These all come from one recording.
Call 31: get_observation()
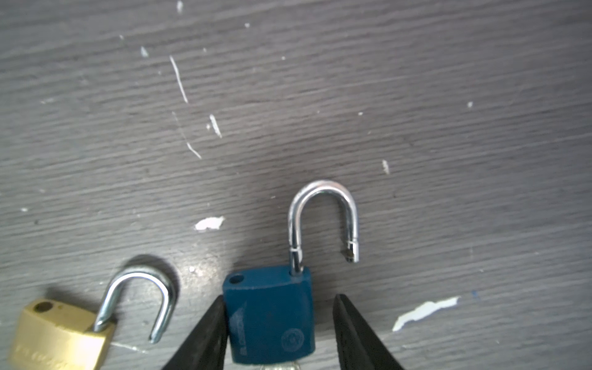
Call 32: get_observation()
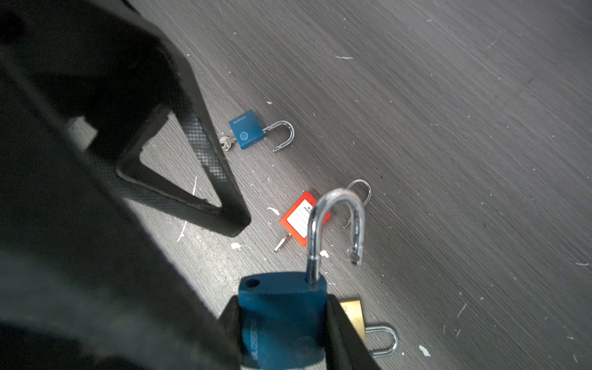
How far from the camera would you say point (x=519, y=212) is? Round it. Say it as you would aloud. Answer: Twenty-three centimetres
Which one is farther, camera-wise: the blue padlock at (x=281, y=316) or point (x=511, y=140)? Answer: Point (x=511, y=140)
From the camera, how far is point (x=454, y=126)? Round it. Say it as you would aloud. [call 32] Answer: Twenty-six centimetres
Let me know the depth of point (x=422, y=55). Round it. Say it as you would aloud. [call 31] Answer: Eight centimetres
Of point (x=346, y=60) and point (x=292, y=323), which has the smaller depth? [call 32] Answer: Point (x=292, y=323)
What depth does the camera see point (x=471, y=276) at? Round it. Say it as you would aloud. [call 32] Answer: Twenty-three centimetres
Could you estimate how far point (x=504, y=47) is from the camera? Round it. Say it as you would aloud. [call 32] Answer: Twenty-seven centimetres
